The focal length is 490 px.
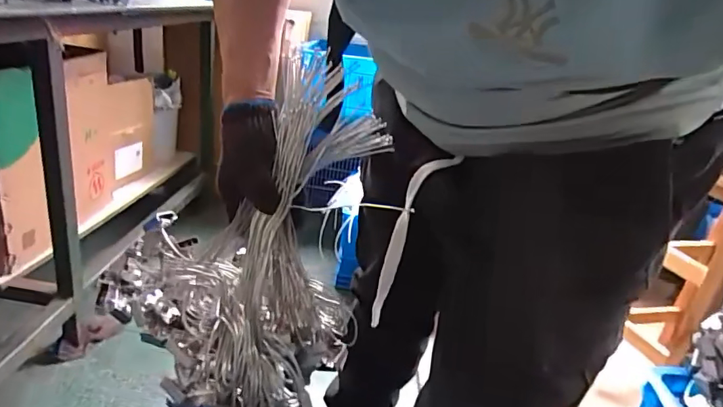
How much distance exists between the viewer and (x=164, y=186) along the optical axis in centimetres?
173.2

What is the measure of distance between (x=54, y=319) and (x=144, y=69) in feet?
4.589

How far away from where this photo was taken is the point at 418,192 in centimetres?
50.0

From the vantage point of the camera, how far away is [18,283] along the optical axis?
1.025 m

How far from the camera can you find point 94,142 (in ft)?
4.154

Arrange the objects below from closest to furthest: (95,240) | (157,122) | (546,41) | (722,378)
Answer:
1. (546,41)
2. (722,378)
3. (95,240)
4. (157,122)

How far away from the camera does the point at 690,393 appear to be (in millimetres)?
802

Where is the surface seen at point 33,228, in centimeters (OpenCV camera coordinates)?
(-75.3, 5.7, 106.4)

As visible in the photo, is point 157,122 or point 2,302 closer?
point 2,302

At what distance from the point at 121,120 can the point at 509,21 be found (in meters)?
1.418

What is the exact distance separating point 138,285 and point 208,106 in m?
1.267

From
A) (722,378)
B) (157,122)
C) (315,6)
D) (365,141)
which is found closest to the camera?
(365,141)

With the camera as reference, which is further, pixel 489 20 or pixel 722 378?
pixel 722 378

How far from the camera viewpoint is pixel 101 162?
1.310 metres

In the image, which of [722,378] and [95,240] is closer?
[722,378]

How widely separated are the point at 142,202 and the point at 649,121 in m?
1.540

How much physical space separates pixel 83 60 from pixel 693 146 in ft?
4.106

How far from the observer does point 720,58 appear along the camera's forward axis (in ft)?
0.640

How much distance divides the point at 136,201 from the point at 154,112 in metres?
0.304

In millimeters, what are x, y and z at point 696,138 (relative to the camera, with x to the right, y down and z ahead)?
(250, -48, 402)

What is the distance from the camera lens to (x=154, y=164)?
5.415ft

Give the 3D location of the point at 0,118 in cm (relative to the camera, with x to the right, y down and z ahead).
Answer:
(-71.1, -16.8, 91.6)

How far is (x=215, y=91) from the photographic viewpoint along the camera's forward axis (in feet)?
5.569
